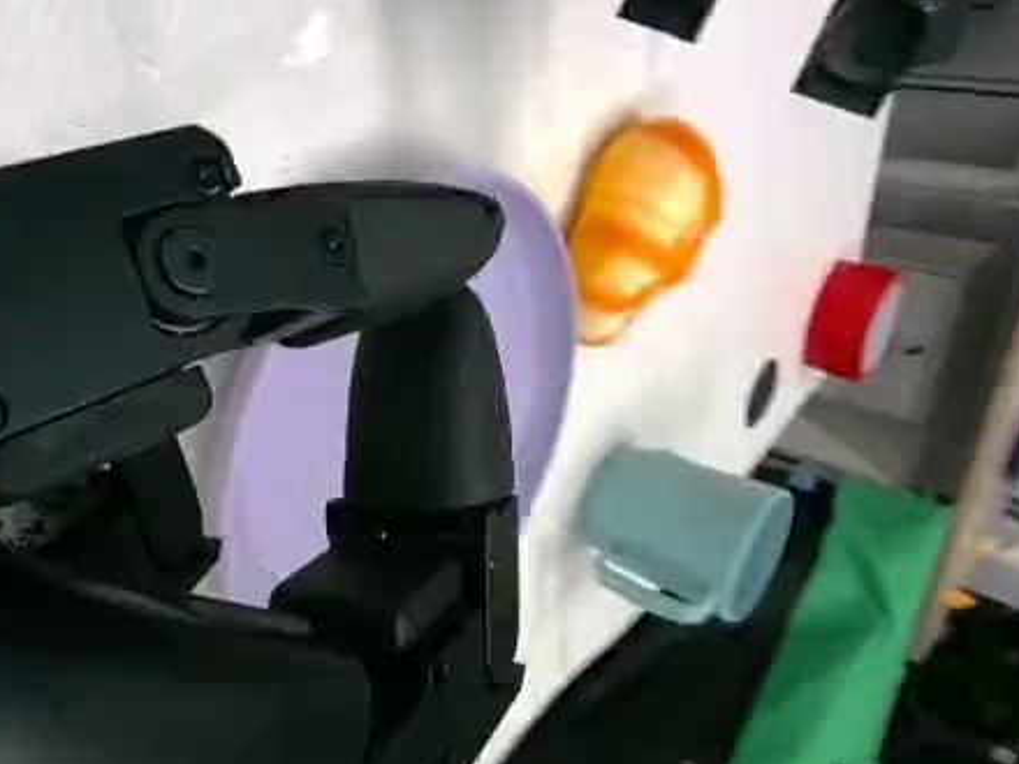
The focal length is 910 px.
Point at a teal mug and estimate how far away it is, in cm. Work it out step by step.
Pixel: (688, 540)
Edge pixels: (582, 508), (774, 570)
Apparent size = sqrt((774 - 582)^2 + (570 - 508)^2) = 202 px
Actual size: about 11.2 cm
Depth = focal length * actual size / apparent size = 910 * 11.2 / 202 = 50.5 cm
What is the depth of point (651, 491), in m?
0.496
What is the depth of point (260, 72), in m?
0.252
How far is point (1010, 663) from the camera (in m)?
3.332
